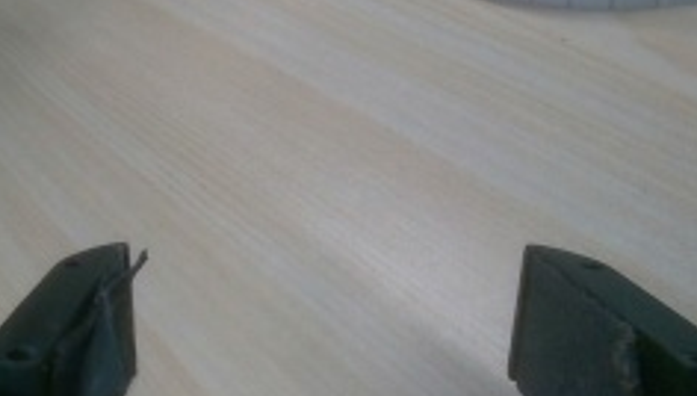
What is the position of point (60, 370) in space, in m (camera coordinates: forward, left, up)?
(0.065, 0.031, -0.019)

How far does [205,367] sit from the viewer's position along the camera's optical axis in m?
0.150

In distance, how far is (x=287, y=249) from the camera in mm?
162

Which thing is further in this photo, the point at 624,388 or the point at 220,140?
the point at 220,140

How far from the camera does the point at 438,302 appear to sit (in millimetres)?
145

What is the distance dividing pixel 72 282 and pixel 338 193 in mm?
95

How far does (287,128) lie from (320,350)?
0.224 feet

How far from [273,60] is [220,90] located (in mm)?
19

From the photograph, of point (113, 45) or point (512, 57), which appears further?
point (113, 45)

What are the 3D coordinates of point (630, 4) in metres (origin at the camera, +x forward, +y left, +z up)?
(0.176, -0.070, 0.049)

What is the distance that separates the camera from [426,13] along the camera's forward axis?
19.5 cm

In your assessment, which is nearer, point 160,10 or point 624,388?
point 624,388

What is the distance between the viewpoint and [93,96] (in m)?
0.216

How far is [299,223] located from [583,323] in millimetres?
91

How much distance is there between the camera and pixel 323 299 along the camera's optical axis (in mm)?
152

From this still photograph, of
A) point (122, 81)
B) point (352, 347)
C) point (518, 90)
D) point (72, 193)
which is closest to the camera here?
point (352, 347)

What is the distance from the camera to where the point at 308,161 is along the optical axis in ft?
0.578

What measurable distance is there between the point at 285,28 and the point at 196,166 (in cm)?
5.6

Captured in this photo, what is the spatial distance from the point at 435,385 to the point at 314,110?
0.086 meters

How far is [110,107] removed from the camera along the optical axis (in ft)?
0.691

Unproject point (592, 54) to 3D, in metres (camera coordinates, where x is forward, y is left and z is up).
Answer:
(0.172, -0.060, 0.035)

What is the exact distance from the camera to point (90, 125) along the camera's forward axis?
0.208 meters

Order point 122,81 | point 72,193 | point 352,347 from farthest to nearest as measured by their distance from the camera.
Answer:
point 122,81 > point 72,193 > point 352,347
